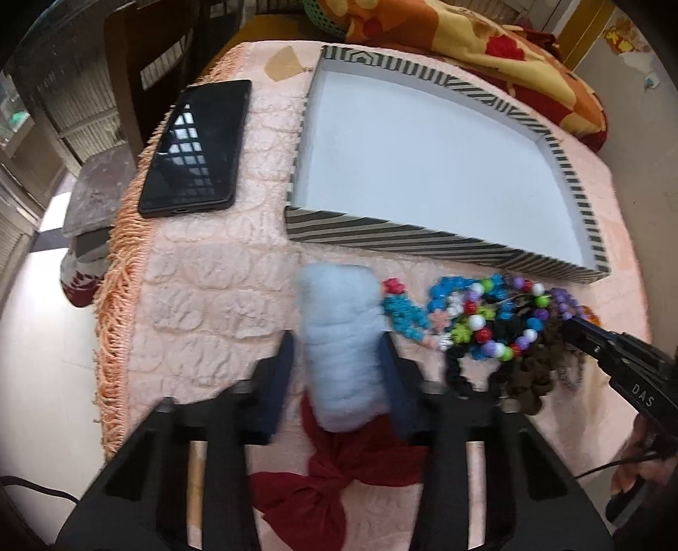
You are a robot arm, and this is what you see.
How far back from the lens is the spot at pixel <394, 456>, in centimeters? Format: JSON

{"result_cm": 11.1}

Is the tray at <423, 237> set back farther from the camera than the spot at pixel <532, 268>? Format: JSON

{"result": false}

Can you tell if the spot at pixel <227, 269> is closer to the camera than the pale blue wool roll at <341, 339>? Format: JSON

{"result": false}

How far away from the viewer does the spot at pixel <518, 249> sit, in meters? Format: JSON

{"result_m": 0.139}

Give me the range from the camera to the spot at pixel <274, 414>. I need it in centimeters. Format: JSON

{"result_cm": 7.5}

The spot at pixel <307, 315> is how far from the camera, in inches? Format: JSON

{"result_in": 4.7}

